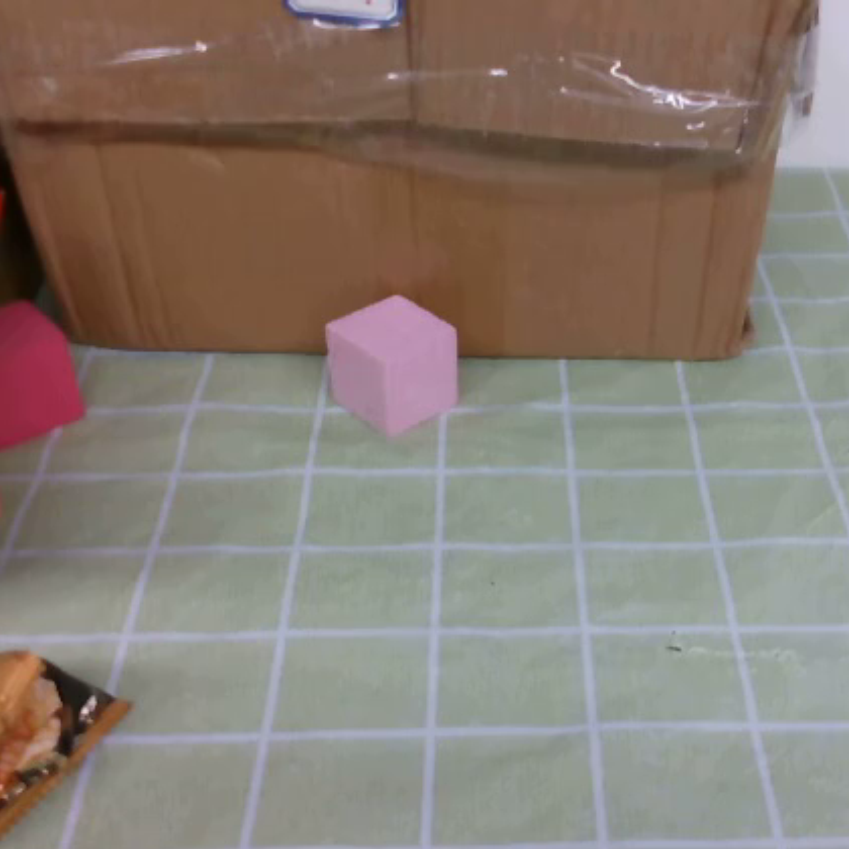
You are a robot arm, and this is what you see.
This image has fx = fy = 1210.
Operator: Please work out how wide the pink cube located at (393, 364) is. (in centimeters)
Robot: 4.9 cm.
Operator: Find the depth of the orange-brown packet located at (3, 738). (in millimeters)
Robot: 306 mm.
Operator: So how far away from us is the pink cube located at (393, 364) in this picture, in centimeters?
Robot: 40.6 cm.
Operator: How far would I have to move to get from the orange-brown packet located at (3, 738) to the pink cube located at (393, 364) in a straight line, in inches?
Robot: 6.6 in.
